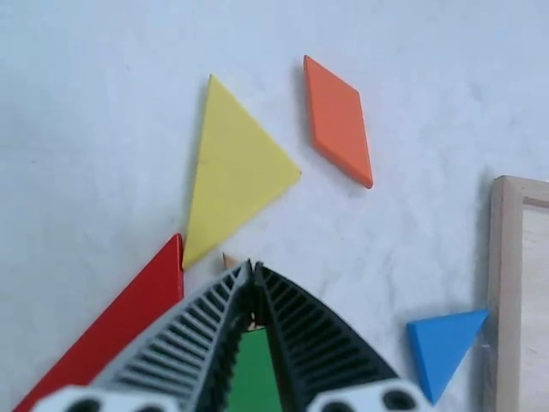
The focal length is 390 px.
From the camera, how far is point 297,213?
0.172m

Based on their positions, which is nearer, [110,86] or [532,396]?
[532,396]

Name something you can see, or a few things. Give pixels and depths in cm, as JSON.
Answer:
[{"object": "wooden tray", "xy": [515, 284], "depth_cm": 16.5}, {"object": "yellow triangle", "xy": [231, 171], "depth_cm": 16.8}, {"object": "orange parallelogram", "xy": [336, 120], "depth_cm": 17.8}]

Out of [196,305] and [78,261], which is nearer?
[196,305]

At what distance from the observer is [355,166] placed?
0.171m

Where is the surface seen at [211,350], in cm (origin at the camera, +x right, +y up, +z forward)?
(-1.4, -3.3, 8.9)

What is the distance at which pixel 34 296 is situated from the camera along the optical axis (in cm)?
15.9

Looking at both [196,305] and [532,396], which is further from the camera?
[532,396]

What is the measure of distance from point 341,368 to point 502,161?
14.6 centimetres

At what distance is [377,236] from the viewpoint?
17.0 cm

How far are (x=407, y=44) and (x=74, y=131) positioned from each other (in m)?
0.169

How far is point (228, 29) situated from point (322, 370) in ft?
0.566

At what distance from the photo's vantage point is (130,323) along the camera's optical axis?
0.149 meters

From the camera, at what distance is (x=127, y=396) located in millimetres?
73

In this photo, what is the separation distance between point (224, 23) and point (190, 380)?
17.5 centimetres

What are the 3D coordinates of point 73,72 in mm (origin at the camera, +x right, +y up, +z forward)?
(-98, 65, 189)

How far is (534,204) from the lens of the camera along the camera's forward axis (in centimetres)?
17.3

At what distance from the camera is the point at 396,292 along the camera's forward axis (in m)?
0.164
